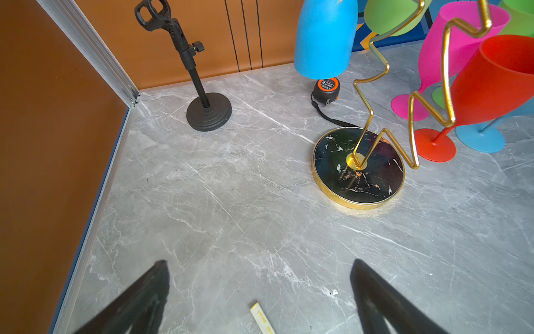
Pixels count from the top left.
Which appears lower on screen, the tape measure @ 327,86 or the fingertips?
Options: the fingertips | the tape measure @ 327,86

the fingertips

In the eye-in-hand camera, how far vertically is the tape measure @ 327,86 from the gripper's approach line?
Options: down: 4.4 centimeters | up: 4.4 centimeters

up: 4.4 centimeters

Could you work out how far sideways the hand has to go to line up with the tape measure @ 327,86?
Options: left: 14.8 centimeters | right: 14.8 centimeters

right: 14.8 centimeters

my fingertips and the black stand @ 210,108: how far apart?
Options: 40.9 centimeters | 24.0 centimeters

40.9 centimeters

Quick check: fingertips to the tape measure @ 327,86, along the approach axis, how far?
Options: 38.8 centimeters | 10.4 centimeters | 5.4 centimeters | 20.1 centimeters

38.8 centimeters

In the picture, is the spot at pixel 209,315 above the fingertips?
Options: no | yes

no

